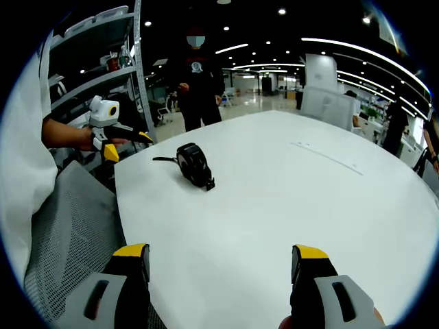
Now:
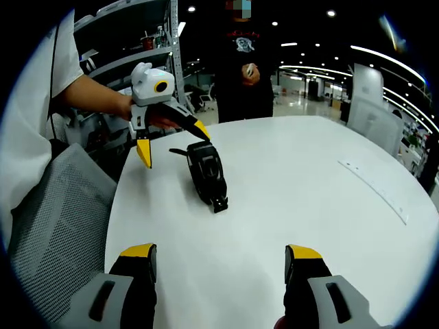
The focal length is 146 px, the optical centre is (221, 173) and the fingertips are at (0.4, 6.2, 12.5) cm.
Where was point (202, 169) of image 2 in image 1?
[193, 160]
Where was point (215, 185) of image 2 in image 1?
[203, 172]
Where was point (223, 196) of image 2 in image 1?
[210, 178]
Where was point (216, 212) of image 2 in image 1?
[208, 190]
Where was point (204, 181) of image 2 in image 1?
[195, 169]
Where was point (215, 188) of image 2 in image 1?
[203, 174]
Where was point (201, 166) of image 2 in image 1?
[192, 158]
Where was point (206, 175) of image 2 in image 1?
[197, 164]
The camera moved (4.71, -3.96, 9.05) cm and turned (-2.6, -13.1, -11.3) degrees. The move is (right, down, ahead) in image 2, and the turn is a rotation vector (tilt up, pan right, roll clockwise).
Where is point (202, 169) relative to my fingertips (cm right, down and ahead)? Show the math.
Match in image 1: (193, 160)
Lens distortion: small
Corrected for the turn = (193, 160) rotated by (2.6, 13.1, 11.3) degrees = (230, 152)
Shift in x = 230 − 202 = 28 px
Pixels from centre = 230 − 221 = 9 px
Depth = (focal length × move right − pixels from centre × move ahead) ÷ shift = (146 × 4.71 − 9 × 9.05) ÷ 28 = (687.66 − 81.45) ÷ 28 = 606.21 ÷ 28 = 21.7 cm
Right of the camera = (x − centre x) × depth ÷ focal length = (202 − 221) × 21.7 ÷ 146 = -2.8 cm
Down from the camera = (y − centre y) × depth ÷ focal length = (169 − 173) × 21.7 ÷ 146 = -0.6 cm
From the fingertips = (right, down, depth) − fingertips = (-2.8, -0.6, 21.7) − (0.4, 6.2, 12.5) = (-3.2, -6.8, 9.2) cm
Would the fingertips close on that exact spot? no
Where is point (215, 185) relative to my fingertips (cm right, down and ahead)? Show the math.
Match in image 1: (203, 172)
Lens distortion: small
Corrected for the turn = (203, 172) rotated by (2.6, 13.1, 11.3) degrees = (238, 165)
Shift in x = 238 − 215 = 23 px
Pixels from centre = 238 − 221 = 17 px
Depth = (focal length × move right − pixels from centre × move ahead) ÷ shift = (146 × 4.71 − 17 × 9.05) ÷ 23 = (687.66 − 153.85) ÷ 23 = 533.81 ÷ 23 = 23.2 cm
Right of the camera = (x − centre x) × depth ÷ focal length = (215 − 221) × 23.2 ÷ 146 = -1.0 cm
Down from the camera = (y − centre y) × depth ÷ focal length = (185 − 173) × 23.2 ÷ 146 = 1.9 cm
From the fingertips = (right, down, depth) − fingertips = (-1.0, 1.9, 23.2) − (0.4, 6.2, 12.5) = (-1.4, -4.3, 10.7) cm
Would the fingertips close on that exact spot? no
